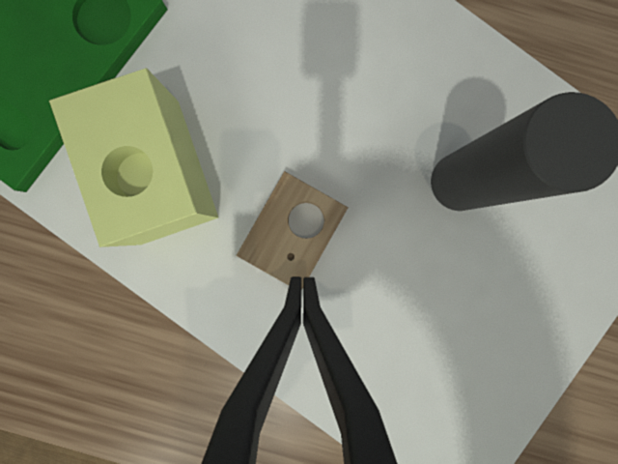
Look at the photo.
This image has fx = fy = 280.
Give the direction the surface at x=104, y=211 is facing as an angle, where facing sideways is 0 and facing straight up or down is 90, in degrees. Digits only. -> 90
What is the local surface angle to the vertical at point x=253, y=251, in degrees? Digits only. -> 90
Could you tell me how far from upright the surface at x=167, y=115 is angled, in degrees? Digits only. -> 1
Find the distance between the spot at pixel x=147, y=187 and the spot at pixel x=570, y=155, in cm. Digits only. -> 20.3
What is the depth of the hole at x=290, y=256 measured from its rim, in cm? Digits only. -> 0.6
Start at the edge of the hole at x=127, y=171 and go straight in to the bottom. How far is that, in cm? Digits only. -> 1.3
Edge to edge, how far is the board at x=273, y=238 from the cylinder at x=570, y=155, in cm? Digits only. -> 5.9
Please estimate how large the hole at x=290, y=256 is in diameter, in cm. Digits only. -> 0.5
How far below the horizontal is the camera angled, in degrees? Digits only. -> 89
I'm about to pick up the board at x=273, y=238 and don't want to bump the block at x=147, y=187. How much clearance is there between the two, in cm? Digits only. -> 2.4
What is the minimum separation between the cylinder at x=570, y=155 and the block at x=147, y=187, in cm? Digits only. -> 14.5
